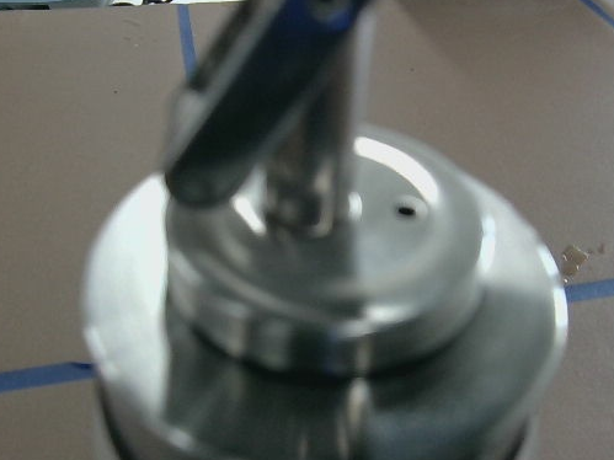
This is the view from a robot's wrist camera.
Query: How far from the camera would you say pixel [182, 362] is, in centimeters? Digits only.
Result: 12.4
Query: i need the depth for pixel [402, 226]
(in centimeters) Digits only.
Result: 12.9
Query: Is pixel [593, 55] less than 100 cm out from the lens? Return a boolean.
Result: true
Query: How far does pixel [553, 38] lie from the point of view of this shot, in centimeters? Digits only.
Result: 51.9
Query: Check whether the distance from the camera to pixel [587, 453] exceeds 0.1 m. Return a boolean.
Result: true
